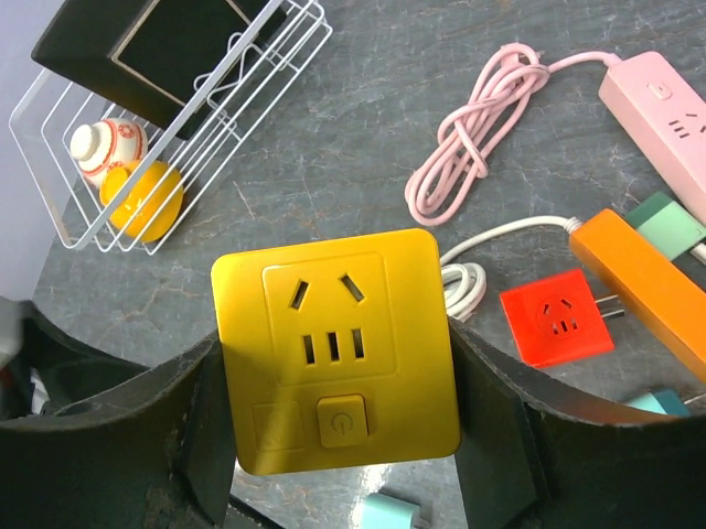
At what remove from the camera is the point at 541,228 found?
37.1cm

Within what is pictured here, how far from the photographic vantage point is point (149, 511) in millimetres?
73

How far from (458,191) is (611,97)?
143 mm

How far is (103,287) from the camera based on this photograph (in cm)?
61.5

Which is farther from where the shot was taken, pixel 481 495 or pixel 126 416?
pixel 481 495

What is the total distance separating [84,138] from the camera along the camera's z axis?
57.4cm

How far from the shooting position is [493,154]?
1.330ft

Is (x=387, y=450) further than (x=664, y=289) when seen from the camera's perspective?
No

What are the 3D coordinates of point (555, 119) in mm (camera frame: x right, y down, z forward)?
(185, -133, 388)

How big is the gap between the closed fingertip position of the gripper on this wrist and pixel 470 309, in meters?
0.222

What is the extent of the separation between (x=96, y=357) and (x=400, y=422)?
0.309 metres

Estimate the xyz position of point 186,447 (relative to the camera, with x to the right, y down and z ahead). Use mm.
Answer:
(-34, 38, 88)

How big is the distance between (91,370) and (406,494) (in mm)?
278

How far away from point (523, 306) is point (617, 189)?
0.141 m

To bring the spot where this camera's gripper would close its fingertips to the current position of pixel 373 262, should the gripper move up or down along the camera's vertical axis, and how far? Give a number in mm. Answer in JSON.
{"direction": "up", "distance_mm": 21}

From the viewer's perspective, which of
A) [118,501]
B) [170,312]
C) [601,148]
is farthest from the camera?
[170,312]

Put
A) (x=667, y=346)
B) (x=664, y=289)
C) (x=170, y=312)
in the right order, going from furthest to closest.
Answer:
(x=170, y=312) > (x=667, y=346) > (x=664, y=289)

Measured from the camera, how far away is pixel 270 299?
110mm

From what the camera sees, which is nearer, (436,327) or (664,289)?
(436,327)

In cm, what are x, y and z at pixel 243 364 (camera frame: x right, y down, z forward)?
(-2.8, 2.5, 11.1)

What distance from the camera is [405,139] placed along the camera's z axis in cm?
45.1

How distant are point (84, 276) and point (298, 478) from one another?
455mm

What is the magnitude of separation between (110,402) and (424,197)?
13.12 inches

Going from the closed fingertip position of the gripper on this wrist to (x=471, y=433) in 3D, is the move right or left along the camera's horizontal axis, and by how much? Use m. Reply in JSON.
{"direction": "right", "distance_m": 0.032}

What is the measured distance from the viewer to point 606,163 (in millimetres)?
360

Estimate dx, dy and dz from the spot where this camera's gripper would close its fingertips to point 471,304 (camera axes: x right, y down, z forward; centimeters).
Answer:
(9.9, 1.1, 19.7)

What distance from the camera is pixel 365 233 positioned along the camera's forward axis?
17.57 inches
